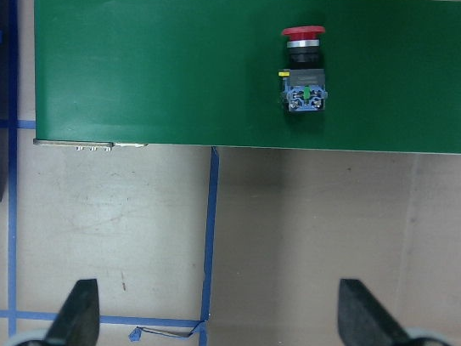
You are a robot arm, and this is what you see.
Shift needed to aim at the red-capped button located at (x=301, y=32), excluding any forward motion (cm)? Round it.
right by 9 and up by 14
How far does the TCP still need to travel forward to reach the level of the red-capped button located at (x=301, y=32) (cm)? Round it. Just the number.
23
